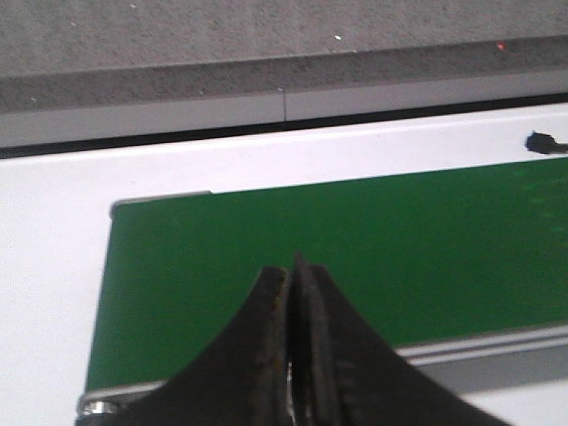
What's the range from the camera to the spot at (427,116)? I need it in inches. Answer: 23.2
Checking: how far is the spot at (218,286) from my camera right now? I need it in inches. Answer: 13.3
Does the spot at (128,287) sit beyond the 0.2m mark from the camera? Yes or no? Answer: yes
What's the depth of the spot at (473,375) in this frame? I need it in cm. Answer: 35.4
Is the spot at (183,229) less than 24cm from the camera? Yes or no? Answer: no
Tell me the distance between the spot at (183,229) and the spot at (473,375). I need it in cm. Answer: 23.3
